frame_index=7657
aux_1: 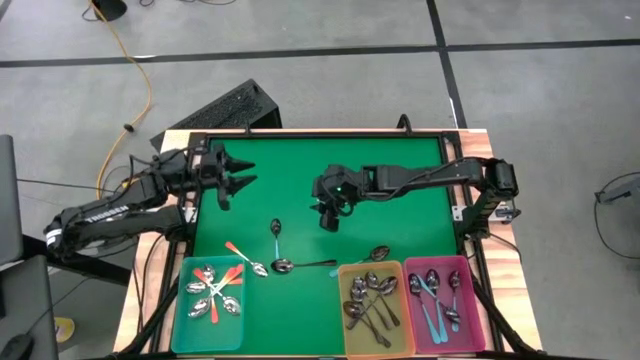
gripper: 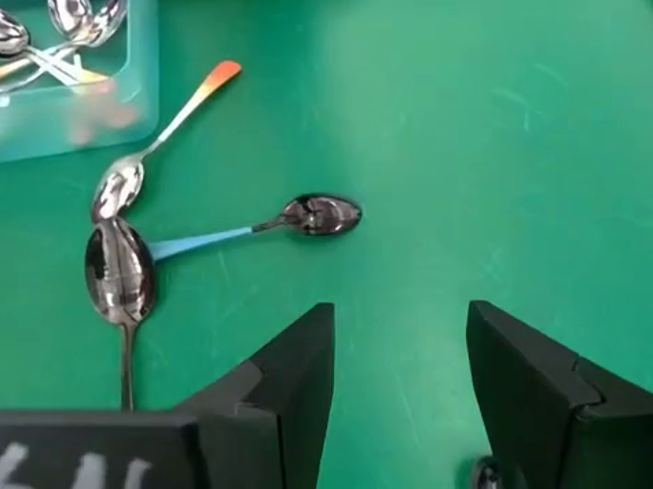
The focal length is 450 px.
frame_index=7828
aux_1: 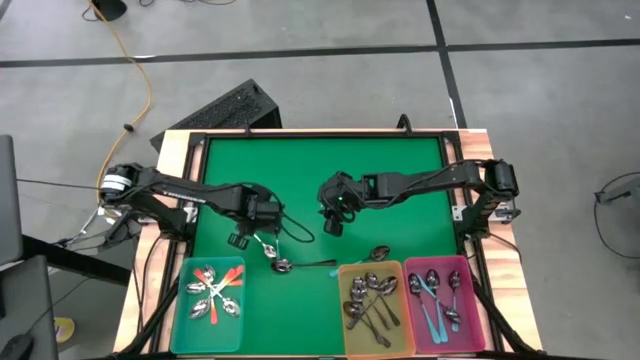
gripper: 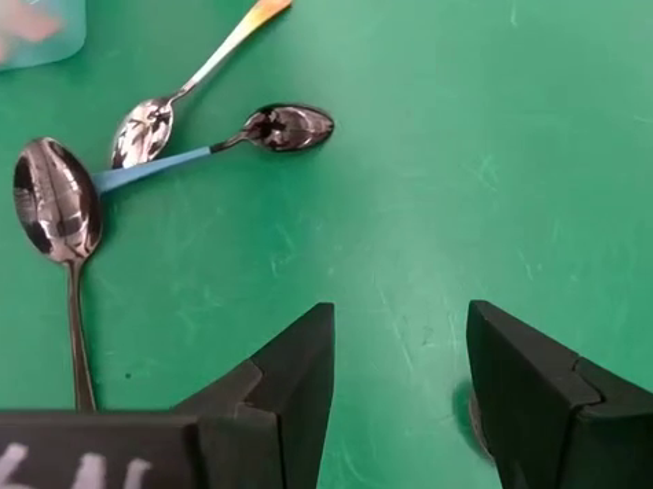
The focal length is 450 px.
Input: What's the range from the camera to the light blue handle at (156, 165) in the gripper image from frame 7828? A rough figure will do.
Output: 27 centimeters
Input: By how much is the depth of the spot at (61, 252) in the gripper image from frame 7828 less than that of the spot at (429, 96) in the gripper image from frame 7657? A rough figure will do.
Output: 12 centimeters
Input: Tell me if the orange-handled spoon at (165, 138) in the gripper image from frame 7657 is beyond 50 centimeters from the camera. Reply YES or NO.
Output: NO
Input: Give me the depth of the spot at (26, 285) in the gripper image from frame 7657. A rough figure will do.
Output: 32 centimeters
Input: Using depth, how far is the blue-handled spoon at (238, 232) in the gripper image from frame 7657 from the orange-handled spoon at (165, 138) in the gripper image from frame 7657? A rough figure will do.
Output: 10 centimeters
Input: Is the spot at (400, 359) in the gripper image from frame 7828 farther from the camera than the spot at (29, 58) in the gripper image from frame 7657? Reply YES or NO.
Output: NO
